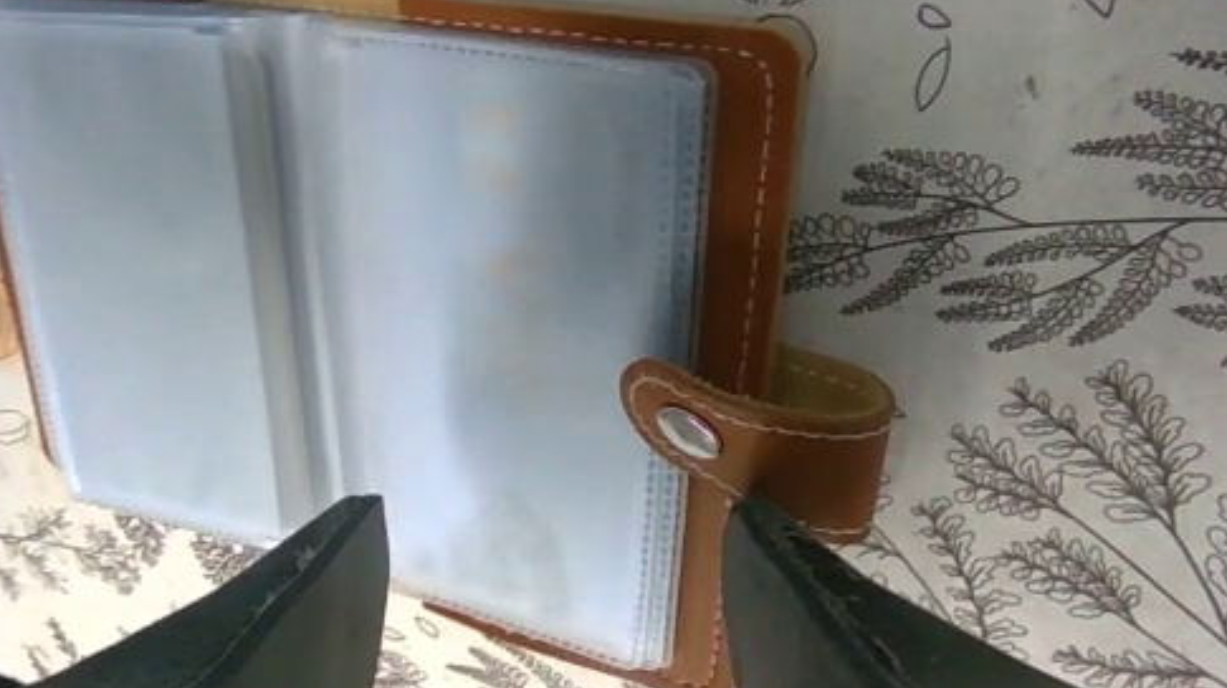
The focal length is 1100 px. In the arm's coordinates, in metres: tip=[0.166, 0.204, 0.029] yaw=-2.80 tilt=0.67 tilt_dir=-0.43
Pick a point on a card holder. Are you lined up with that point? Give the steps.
Card holder: pixel (408, 292)
Spot straight below the gripper: (606, 471)
Error right in the picture ≈ -0.033 m
Error up in the picture ≈ 0.023 m
Picture right, in the arm's axes = (cos(yaw), sin(yaw)) = (cos(-2.80), sin(-2.80)) = (-0.942, -0.335)
Picture up, in the arm's axes = (-sin(yaw), cos(yaw)) = (0.335, -0.942)
Move = error right · picture right + error up · picture up = -0.033 · (-0.942, -0.335) + 0.023 · (0.335, -0.942) = (0.039, -0.011) m
New position = tip + move = (0.166, 0.204) + (0.039, -0.011) = (0.205, 0.193) m
Length of the move = √(0.039² + (-0.011)²) = 0.041 m
Lined up (within 0.02 m)? 0.041 ≥ 0.02, so no
